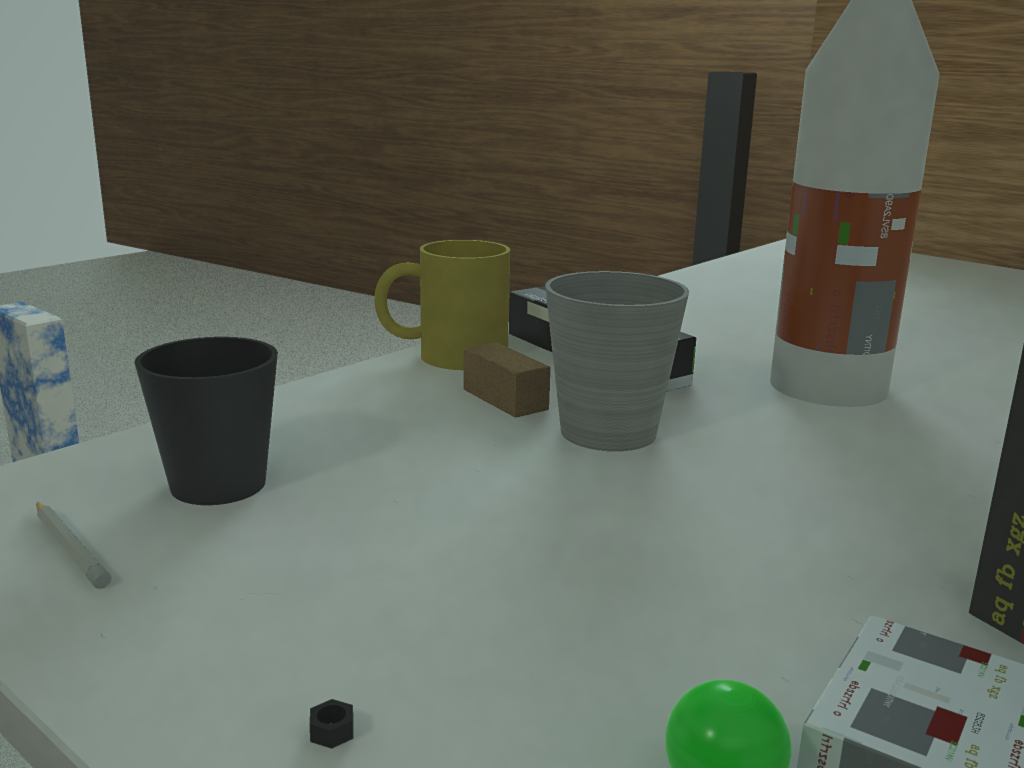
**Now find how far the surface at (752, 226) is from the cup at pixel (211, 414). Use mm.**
Roughly 3073 mm.

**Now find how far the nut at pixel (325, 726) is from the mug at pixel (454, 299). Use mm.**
Roughly 441 mm.

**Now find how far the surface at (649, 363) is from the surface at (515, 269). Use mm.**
Roughly 3391 mm.

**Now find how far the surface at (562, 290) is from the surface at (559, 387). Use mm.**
Roughly 67 mm.

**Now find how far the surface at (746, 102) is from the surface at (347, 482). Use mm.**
Roughly 2949 mm.

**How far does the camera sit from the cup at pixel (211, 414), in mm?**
Roughly 523 mm.

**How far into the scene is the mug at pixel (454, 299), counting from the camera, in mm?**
Roughly 760 mm.

